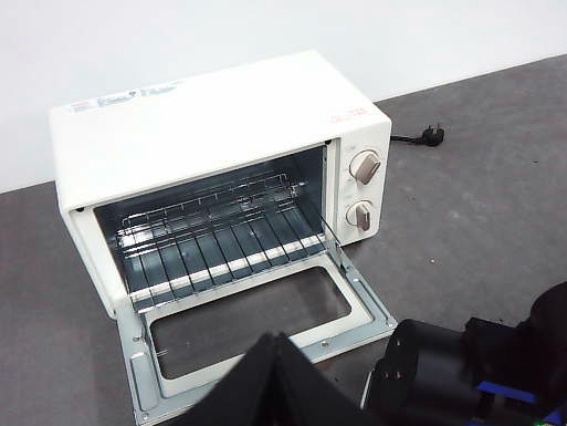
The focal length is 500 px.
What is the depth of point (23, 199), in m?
0.819
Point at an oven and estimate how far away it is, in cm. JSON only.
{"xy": [211, 115], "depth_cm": 57.6}
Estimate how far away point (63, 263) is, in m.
0.711
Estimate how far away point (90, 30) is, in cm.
72.5
